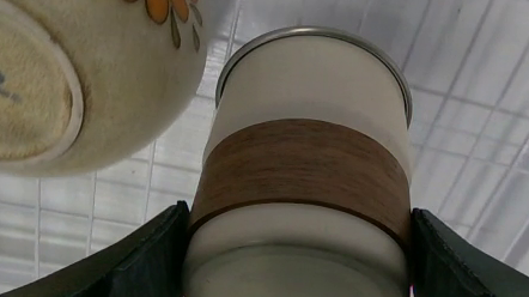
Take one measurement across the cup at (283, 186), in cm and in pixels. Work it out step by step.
Actual span ~ 6.1 cm
Endpoints: (199, 185), (408, 188)
Span in pixels = sqrt((408 - 199)**2 + (188 - 185)**2) = 209 px
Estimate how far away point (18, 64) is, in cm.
13.9
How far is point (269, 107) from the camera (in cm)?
14.0
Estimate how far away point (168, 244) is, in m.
0.118
